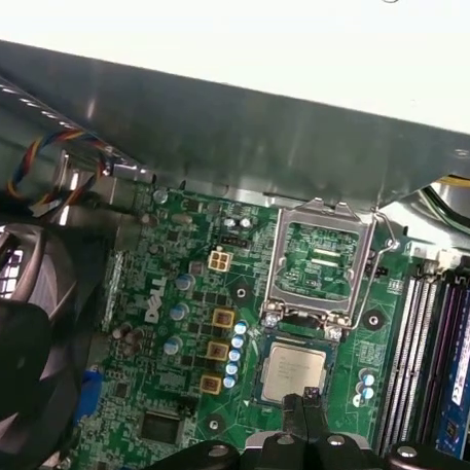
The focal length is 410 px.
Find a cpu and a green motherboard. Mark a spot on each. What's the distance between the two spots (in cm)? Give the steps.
Cpu: at (291, 371), depth ≈ 22.1 cm
Green motherboard: at (177, 310), depth ≈ 22.2 cm
Difference in the image plane ≈ 7.1 cm
Depth difference = 22.2 - 22.1 = 0.1 cm
Total distance = sqrt(difference in the image plane^2 + depth difference^2) = sqrt(7.1^2 + 0.1^2) = 7.1 cm
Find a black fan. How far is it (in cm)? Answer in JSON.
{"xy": [1, 340], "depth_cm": 12.2}
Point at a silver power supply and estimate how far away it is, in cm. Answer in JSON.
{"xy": [259, 83], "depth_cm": 8.7}
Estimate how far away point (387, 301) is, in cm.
22.6
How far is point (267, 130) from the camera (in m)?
0.11
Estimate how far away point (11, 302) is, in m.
0.13
